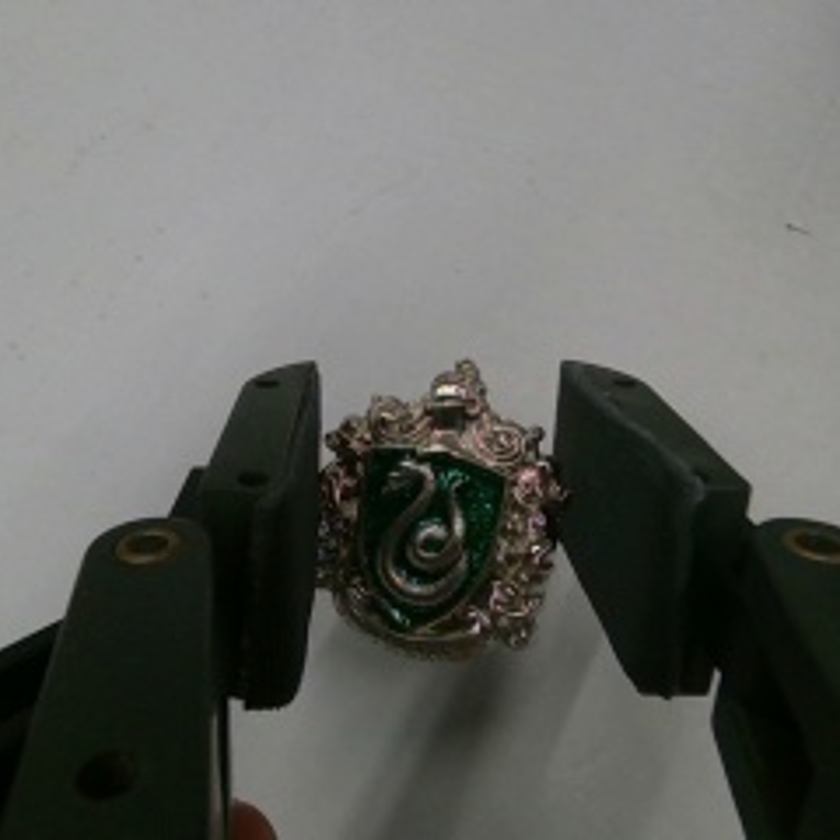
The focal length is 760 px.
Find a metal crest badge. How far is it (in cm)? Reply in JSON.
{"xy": [442, 495], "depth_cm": 9.0}
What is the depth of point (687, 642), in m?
0.08
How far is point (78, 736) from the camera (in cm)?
5.0
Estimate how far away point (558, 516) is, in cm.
9.5
